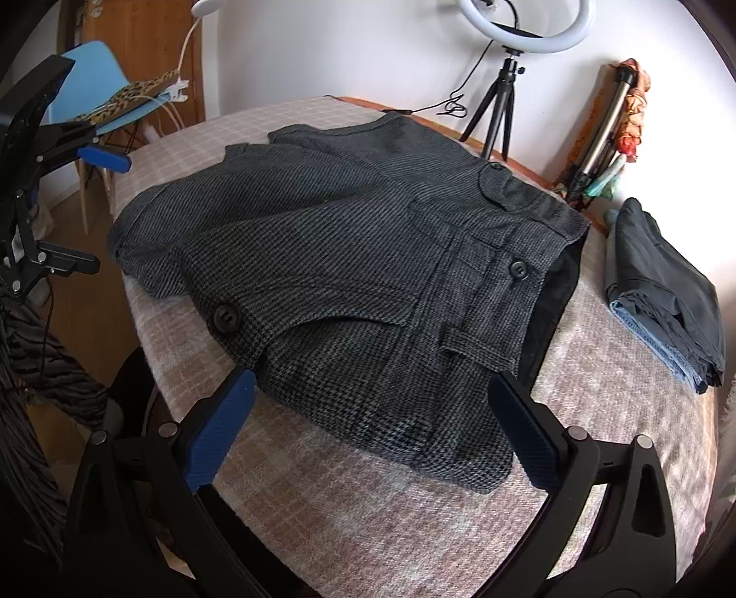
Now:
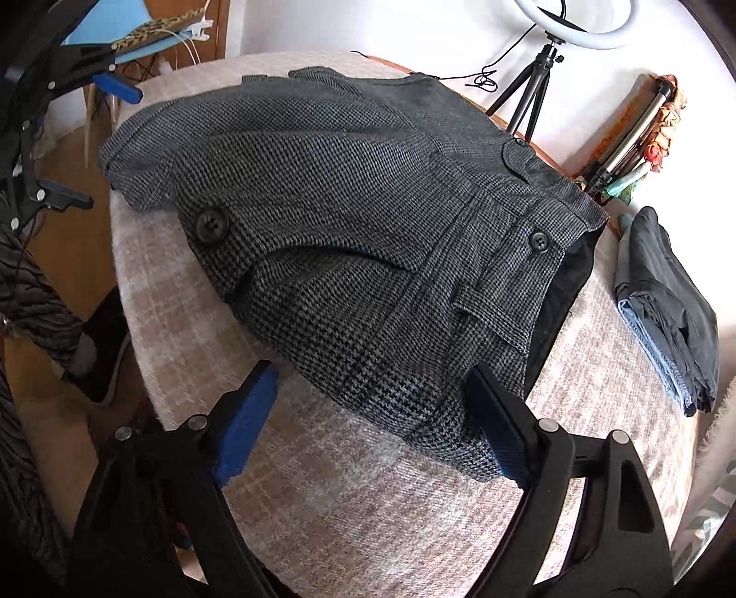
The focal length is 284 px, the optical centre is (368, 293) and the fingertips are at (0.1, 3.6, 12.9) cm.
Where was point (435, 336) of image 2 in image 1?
[427, 378]
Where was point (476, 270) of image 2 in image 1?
[460, 311]
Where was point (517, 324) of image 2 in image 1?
[503, 353]
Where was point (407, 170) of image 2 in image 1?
[387, 227]
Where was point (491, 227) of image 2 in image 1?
[472, 265]
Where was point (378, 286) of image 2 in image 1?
[372, 344]
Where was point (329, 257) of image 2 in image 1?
[327, 327]
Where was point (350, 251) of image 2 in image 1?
[344, 318]
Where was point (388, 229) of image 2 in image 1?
[376, 290]
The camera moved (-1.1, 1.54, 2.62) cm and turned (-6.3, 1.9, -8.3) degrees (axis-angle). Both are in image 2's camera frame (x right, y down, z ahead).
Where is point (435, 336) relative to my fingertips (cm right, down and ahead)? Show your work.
Match in image 1: (427, 378)
Lens distortion: small
Corrected for the turn = (427, 378) rotated by (6.3, -1.9, 8.3) degrees = (406, 351)
Disparity in x = 406 − 435 = -29 px
Pixels from centre = 406 − 368 = 38 px
Depth = (focal length × move right − pixels from centre × move ahead) / disparity = (284 × (-1.1) − 38 × 2.62) / (-29) = (-312.4 − 99.56) / (-29) = -411.96 / (-29) = 14.2 cm
Right of the camera ≈ 3.5 cm
Down from the camera ≈ 2.2 cm
Offset = (right, down, depth) − fingertips = (3.5, 2.2, 14.2) − (0.1, 3.6, 12.9) = (3.4, -1.4, 1.3) cm
Would closing now pinch that exact spot? no
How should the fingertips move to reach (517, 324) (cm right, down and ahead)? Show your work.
Match in image 1: (503, 353)
Lens distortion: too large to triangulate
Depth ≈ 15.9 cm
Right of the camera ≈ 9.3 cm
Down from the camera ≈ 1.9 cm
Offset = (right, down, depth) − fingertips = (9.3, 1.9, 15.9) − (0.1, 3.6, 12.9) = (9.2, -1.7, 3.0) cm
Would closing now pinch that exact spot? no
